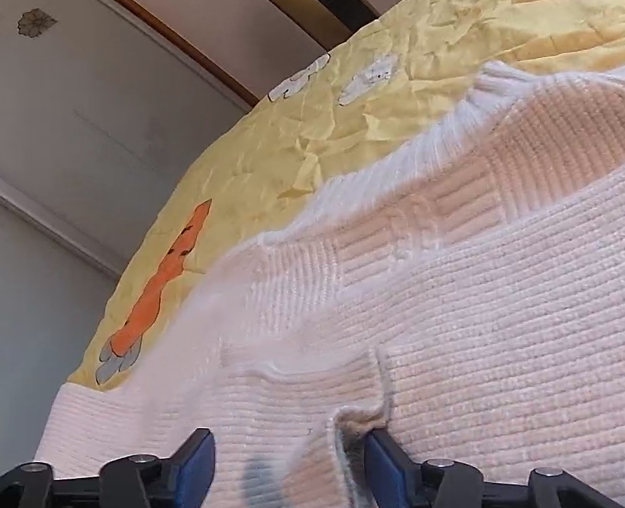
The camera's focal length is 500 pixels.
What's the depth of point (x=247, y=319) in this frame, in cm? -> Roughly 27.3 centimetres.
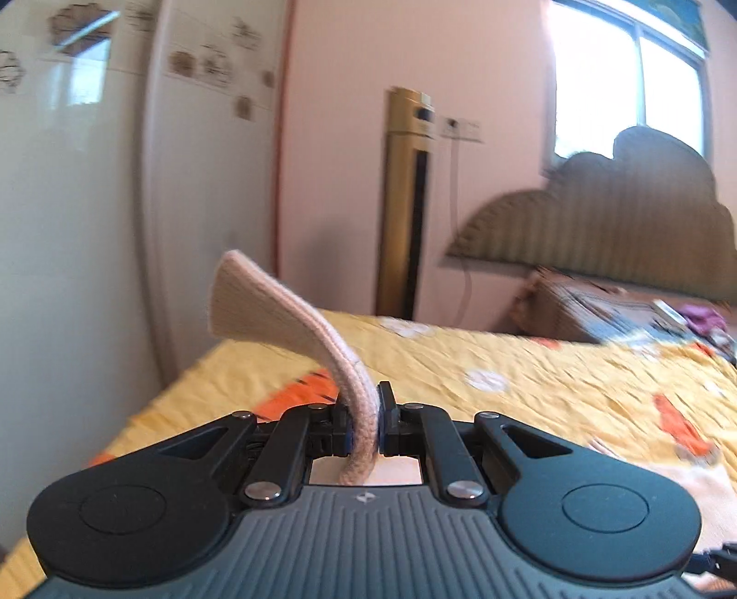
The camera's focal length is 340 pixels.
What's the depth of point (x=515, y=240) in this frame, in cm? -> Roughly 125.8 centimetres.
